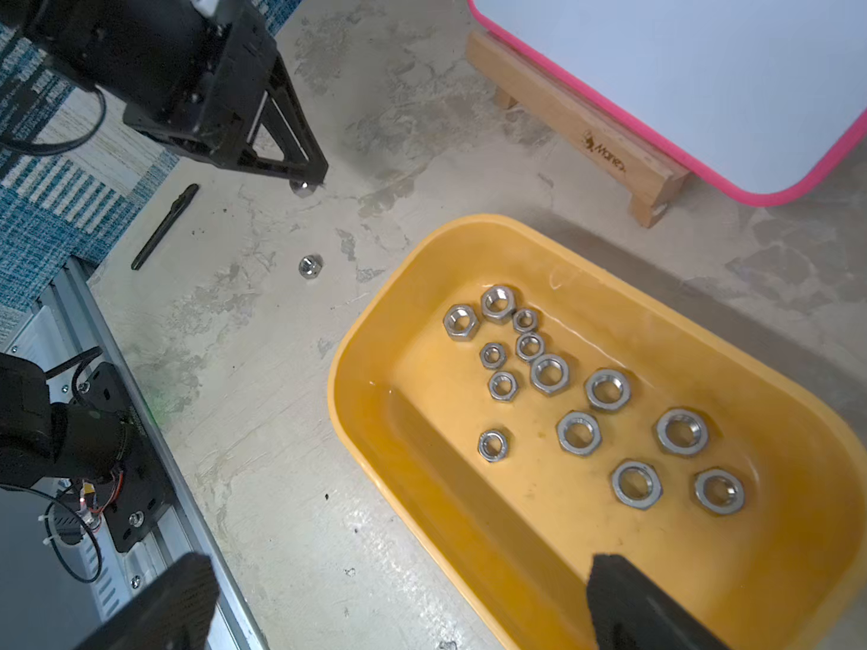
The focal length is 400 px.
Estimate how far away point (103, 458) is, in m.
0.383
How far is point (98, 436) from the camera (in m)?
0.378
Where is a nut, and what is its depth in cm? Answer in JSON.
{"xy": [461, 313], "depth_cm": 30.7}
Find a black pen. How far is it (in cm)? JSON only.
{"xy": [184, 199], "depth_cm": 50.8}
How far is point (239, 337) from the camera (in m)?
0.405
